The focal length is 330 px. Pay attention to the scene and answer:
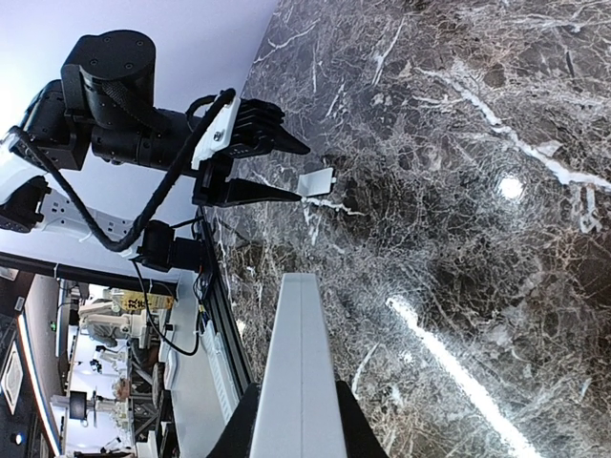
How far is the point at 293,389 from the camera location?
0.246ft

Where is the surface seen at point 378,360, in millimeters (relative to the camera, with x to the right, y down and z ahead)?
(55, 88, 204)

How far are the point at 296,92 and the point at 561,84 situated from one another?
33.6cm

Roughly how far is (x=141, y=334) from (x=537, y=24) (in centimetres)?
157.5

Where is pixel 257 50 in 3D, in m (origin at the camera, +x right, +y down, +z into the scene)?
(-0.087, -0.401, 0.652)

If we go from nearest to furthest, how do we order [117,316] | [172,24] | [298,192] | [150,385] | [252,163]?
[298,192] < [252,163] < [172,24] < [117,316] < [150,385]

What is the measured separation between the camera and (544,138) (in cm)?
12.8

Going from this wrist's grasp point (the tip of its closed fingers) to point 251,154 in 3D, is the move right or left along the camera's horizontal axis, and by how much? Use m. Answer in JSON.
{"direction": "left", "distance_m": 0.031}

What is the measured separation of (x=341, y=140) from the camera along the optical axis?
29.1 cm

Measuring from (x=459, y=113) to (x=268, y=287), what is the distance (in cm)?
27.2

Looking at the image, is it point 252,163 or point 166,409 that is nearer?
point 252,163

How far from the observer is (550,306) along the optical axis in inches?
4.52

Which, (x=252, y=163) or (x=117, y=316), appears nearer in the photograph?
(x=252, y=163)

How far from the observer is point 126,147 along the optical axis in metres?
0.252

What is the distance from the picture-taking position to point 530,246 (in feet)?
0.426

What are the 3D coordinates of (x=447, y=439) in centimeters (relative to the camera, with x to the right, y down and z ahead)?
(8.3, 11.6, 14.2)

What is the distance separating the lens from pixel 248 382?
375 millimetres

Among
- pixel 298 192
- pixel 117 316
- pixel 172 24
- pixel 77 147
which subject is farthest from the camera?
pixel 117 316

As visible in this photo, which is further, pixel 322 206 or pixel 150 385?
pixel 150 385

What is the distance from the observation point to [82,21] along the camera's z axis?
496 mm

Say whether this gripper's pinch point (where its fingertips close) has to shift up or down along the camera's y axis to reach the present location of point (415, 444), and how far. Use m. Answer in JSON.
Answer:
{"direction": "down", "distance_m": 0.077}

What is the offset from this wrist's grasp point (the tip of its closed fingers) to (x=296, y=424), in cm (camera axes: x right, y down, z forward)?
(0.0, -1.0, -3.1)

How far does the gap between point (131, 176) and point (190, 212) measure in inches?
7.08

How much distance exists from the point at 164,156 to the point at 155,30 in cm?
50.7

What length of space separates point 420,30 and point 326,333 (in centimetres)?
24.0

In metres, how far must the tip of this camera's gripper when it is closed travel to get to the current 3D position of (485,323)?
0.108

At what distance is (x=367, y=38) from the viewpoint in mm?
280
